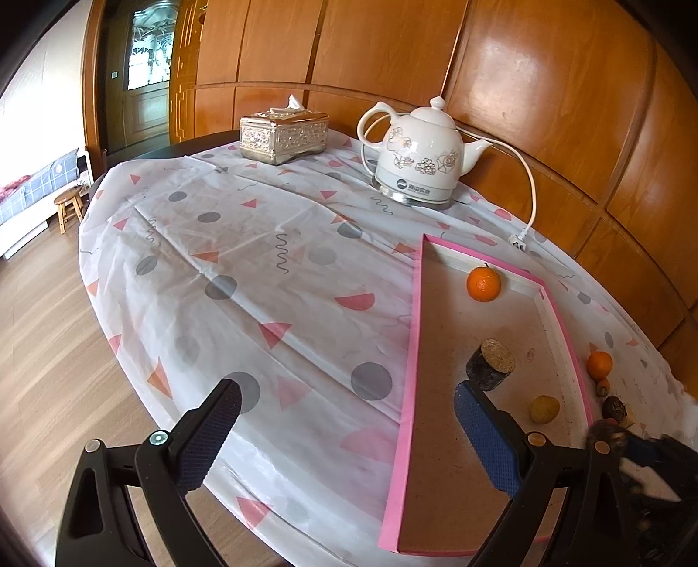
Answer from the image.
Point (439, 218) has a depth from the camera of 0.388 meters.
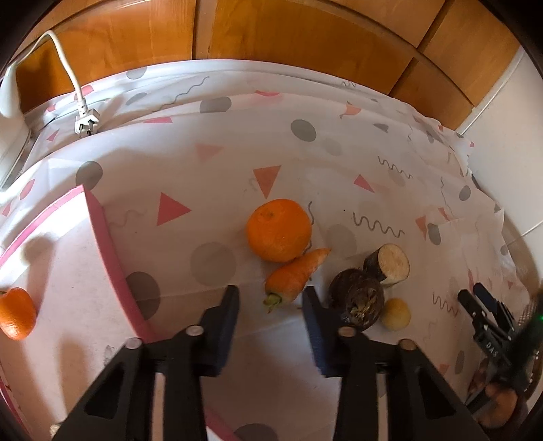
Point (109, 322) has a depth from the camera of 0.094 meters.
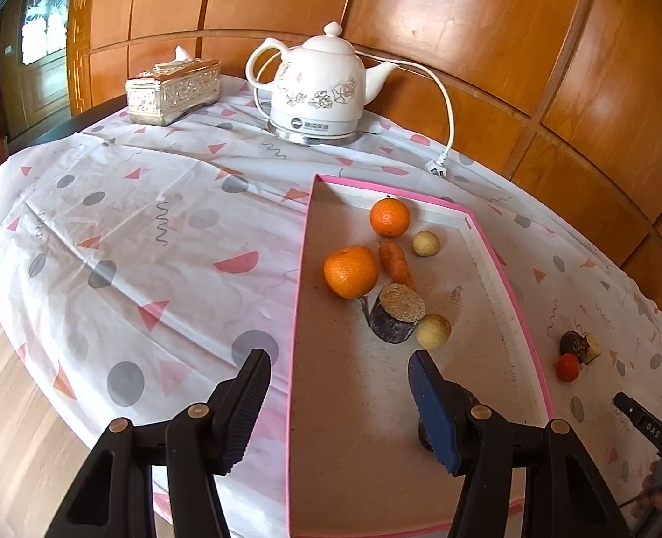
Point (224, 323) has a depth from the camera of 0.185 meters.
